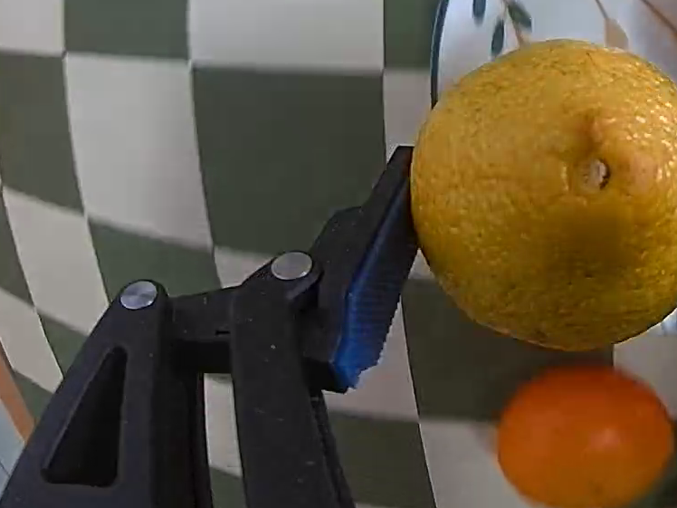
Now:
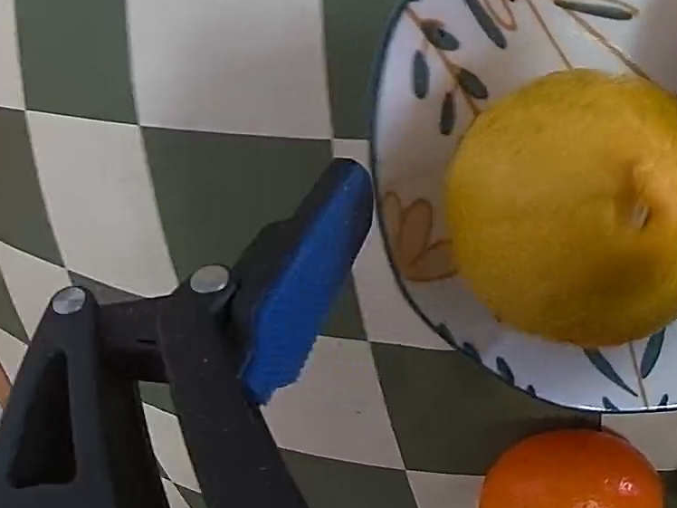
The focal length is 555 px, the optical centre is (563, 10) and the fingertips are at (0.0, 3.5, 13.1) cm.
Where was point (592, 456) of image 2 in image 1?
[607, 387]
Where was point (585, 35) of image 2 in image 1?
out of view
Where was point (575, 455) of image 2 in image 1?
[590, 386]
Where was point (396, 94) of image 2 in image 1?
[459, 17]
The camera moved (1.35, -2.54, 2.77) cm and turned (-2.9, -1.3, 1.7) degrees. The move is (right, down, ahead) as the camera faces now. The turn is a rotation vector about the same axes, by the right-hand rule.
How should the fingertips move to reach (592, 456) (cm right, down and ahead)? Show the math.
Same point in image 1: (607, 387)
Lens distortion: too large to triangulate
Depth by eye ≈ 13.6 cm
Right of the camera ≈ 0.9 cm
Down from the camera ≈ 14.4 cm
Offset = (right, down, depth) - fingertips = (0.9, 14.4, 13.6) - (0.0, 3.5, 13.1) = (0.9, 10.9, 0.5) cm
Would closing now pinch that exact spot? no
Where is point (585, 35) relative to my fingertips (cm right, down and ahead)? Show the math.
Same point in image 1: out of view, so can't triangulate
Depth by eye ≈ 14.3 cm
Right of the camera = (x - centre x) · depth / focal length = (585 - 563) · 14.3 / 555 = 0.6 cm
Down from the camera = (y - centre y) · depth / focal length = (35 - 10) · 14.3 / 555 = 0.6 cm
Offset = (right, down, depth) - fingertips = (0.6, 0.6, 14.3) - (0.0, 3.5, 13.1) = (0.6, -2.9, 1.2) cm
Would closing now pinch that exact spot? no
